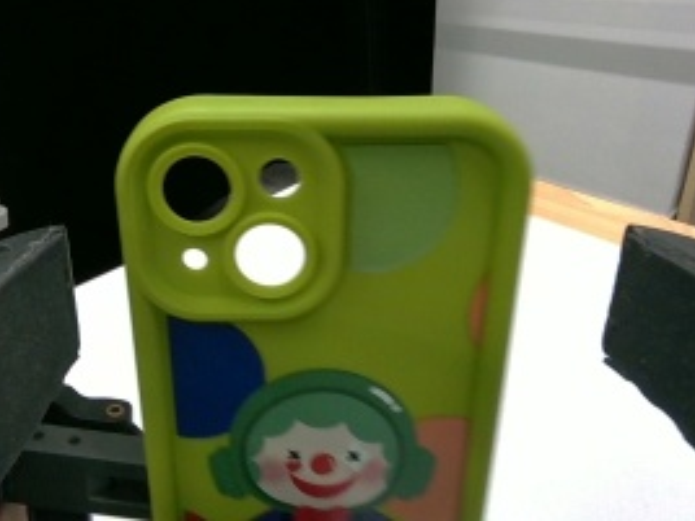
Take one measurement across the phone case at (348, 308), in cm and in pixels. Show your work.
Real span ≈ 7.4 cm
Edges: (130, 308), (512, 308)
Apparent span = 512 − 130 = 382 px
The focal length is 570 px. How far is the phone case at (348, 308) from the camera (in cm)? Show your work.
Distance = focal length × real span / apparent span = 570 × 7.4 / 382 = 11.0 cm
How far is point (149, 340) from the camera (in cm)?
11.1
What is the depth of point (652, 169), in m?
1.382
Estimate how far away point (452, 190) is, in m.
0.102
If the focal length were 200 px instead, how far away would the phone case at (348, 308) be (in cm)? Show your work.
Distance = focal length × real span / apparent span = 200 × 7.4 / 382 = 3.9 cm
